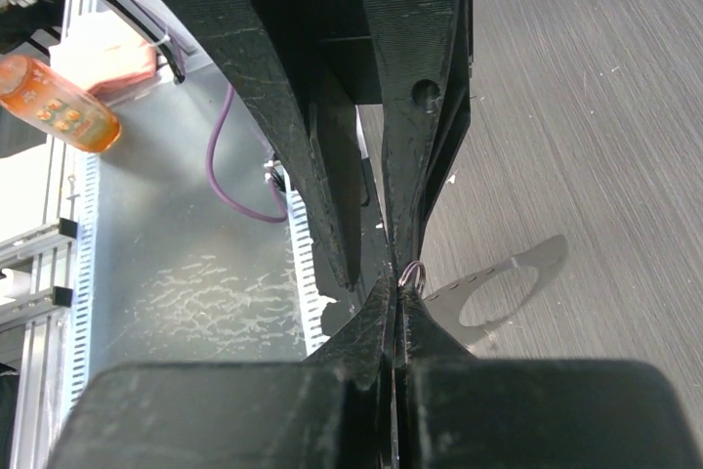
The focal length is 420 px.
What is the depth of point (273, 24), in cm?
10.9
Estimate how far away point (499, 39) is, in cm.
58.5
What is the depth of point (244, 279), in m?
0.569
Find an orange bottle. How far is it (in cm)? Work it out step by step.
Position in the image: (37, 95)
Opposite edges: (39, 128), (69, 82)
Apparent size = √((69 - 39)² + (128 - 82)²) = 55 px
Physical size ≈ 8.2 cm
Depth = focal length × physical size / apparent size = 420 × 8.2 / 55 = 62.6 cm
